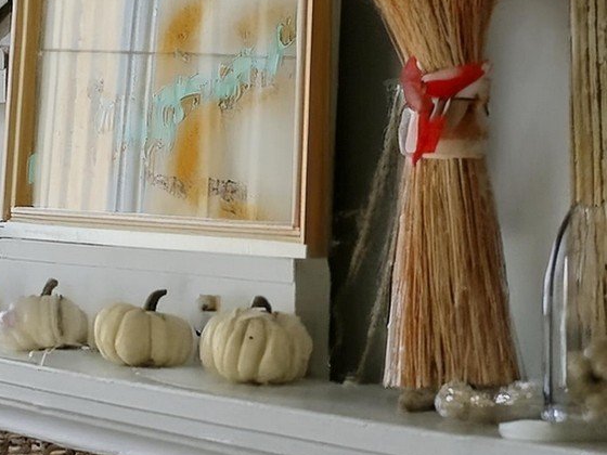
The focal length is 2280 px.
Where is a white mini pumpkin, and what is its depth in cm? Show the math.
Position in the image: (256, 346)
Endpoints: (201, 341), (312, 349)
Span in pixels = √((312 - 201)² + (349 - 341)²) = 111 px
Actual span ≈ 8.0 cm
Distance from the camera = focal length × actual span / span in pixels = 2280 × 8.0 / 111 = 164.3 cm
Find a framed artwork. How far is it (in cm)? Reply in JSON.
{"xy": [176, 76], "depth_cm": 180.2}
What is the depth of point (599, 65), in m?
1.573
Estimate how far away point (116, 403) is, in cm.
166.8
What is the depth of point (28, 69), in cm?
193.0
